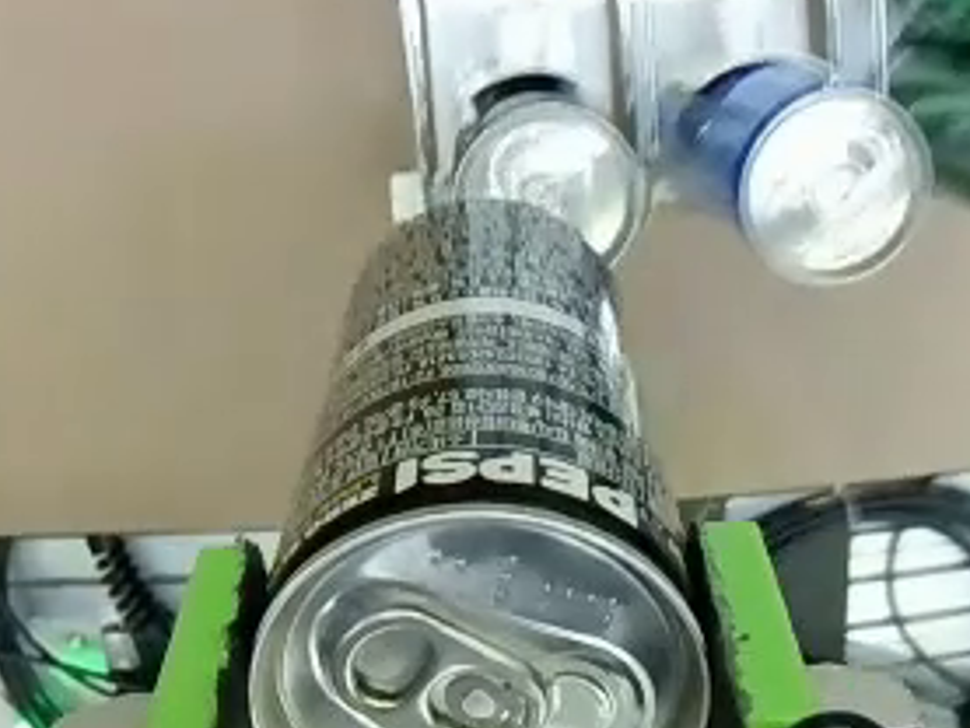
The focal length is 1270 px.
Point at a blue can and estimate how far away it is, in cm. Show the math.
Location: (814, 162)
Edges: (743, 230), (862, 88)
Span in the image = √((862 - 743)² + (230 - 88)²) = 185 px
Physical span ≈ 4.9 cm
Distance = focal length · physical span / span in the image = 1270 · 4.9 / 185 = 33.6 cm
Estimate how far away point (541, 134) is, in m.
0.339
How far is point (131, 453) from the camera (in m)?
0.504
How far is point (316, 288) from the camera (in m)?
0.483
